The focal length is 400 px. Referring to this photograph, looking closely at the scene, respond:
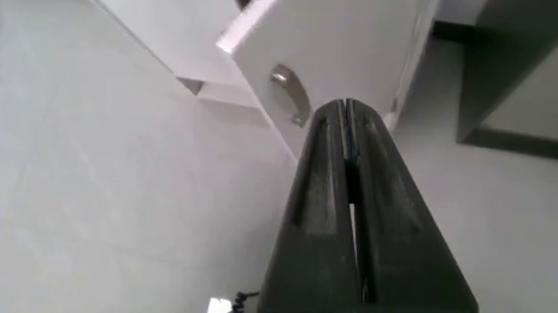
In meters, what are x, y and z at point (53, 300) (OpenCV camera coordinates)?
(-0.565, 0.362, 1.070)

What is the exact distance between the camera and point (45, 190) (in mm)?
1109

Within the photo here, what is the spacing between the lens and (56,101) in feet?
3.798

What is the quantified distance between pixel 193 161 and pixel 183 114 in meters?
0.129

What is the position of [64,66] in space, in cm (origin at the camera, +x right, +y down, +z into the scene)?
(-61.3, -26.0, 117.8)

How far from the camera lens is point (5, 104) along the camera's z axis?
1.195 m

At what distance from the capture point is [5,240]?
3.690 feet

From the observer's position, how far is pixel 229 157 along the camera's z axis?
1.006 metres

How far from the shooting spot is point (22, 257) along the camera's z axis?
110.6cm

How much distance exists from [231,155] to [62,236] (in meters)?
0.495

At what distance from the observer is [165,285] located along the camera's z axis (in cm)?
100.5

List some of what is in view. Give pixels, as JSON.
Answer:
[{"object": "handle", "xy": [287, 94]}]

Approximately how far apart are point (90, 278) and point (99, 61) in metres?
0.586

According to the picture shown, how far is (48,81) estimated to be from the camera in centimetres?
118.0

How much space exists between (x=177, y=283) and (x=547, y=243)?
2.869 feet
